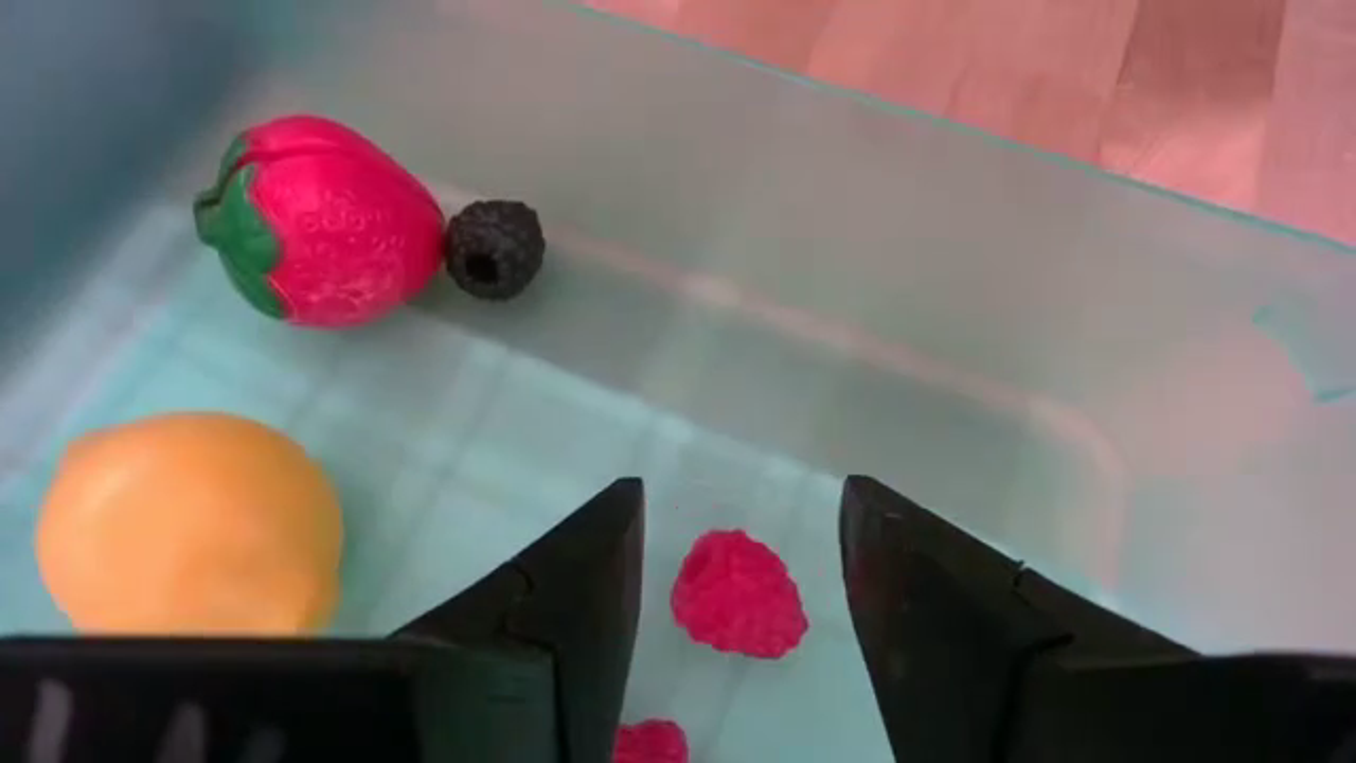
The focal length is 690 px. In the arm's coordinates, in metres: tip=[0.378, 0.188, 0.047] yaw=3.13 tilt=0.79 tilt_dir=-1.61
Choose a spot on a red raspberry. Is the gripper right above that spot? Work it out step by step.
Red raspberry: at (740, 594)
Where the gripper would land: (731, 547)
Error right in the picture: about 0.001 m
Error up in the picture: about -0.009 m
Picture right, in the arm's axes = (cos(yaw), sin(yaw)) = (cos(3.13), sin(3.13)) = (-1.000, 0.012)
Picture up, in the arm's axes = (-sin(yaw), cos(yaw)) = (-0.012, -1.000)
Move = error right * picture right + error up * picture up = 0.001 * (-1.000, 0.012) + (-0.009) * (-0.012, -1.000) = (-0.001, 0.009) m
Target = tip + move = (0.378, 0.188) + (-0.001, 0.009) = (0.377, 0.197) m
Length of the move = sqrt((-0.001)^2 + 0.009^2) = 0.009 m
Lined up (within 0.02 m)? 0.009 < 0.02, so yes
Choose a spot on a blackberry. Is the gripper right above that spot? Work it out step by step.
Blackberry: at (492, 246)
Where the gripper would land: (731, 547)
Error right in the picture: about -0.055 m
Error up in the picture: about 0.067 m
Picture right, in the arm's axes = (cos(yaw), sin(yaw)) = (cos(3.13), sin(3.13)) = (-1.000, 0.012)
Picture up, in the arm's axes = (-sin(yaw), cos(yaw)) = (-0.012, -1.000)
Move = error right * picture right + error up * picture up = -0.055 * (-1.000, 0.012) + 0.067 * (-0.012, -1.000) = (0.054, -0.068) m
Target = tip + move = (0.378, 0.188) + (0.054, -0.068) = (0.432, 0.120) m
Length of the move = sqrt(0.054^2 + (-0.068)^2) = 0.087 m
Lined up (within 0.02 m)? 0.087 >= 0.02, so no
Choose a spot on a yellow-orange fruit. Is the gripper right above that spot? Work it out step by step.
Yellow-orange fruit: at (187, 526)
Where the gripper would land: (731, 547)
Error right in the picture: about -0.091 m
Error up in the picture: about -0.003 m
Picture right, in the arm's axes = (cos(yaw), sin(yaw)) = (cos(3.13), sin(3.13)) = (-1.000, 0.012)
Picture up, in the arm's axes = (-sin(yaw), cos(yaw)) = (-0.012, -1.000)
Move = error right * picture right + error up * picture up = -0.091 * (-1.000, 0.012) + (-0.003) * (-0.012, -1.000) = (0.091, 0.002) m
Target = tip + move = (0.378, 0.188) + (0.091, 0.002) = (0.469, 0.190) m
Length of the move = sqrt(0.091^2 + 0.002^2) = 0.091 m
Lined up (within 0.02 m)? 0.091 >= 0.02, so no
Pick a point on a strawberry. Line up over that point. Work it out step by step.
Strawberry: at (320, 221)
Where the gripper would land: (731, 547)
Error right in the picture: about -0.084 m
Error up in the picture: about 0.058 m
Picture right, in the arm's axes = (cos(yaw), sin(yaw)) = (cos(3.13), sin(3.13)) = (-1.000, 0.012)
Picture up, in the arm's axes = (-sin(yaw), cos(yaw)) = (-0.012, -1.000)
Move = error right * picture right + error up * picture up = -0.084 * (-1.000, 0.012) + 0.058 * (-0.012, -1.000) = (0.083, -0.059) m
Target = tip + move = (0.378, 0.188) + (0.083, -0.059) = (0.461, 0.129) m
Length of the move = sqrt(0.083^2 + (-0.059)^2) = 0.102 m
Lined up to begin with (within 0.02 m)? 0.102 >= 0.02, so no
